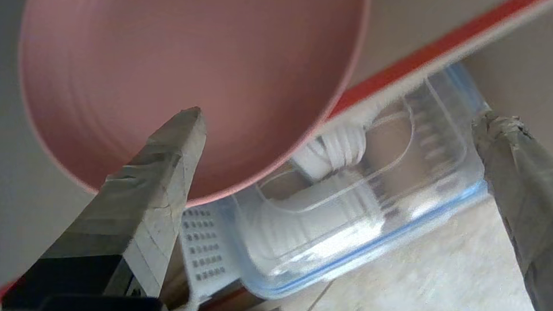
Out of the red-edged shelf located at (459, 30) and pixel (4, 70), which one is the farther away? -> pixel (4, 70)
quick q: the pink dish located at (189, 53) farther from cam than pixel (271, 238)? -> no
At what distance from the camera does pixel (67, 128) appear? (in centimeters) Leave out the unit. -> 21.9
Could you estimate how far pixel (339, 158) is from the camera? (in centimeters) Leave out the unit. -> 40.7
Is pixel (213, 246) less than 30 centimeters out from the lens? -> no
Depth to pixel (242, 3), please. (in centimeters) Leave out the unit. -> 21.7
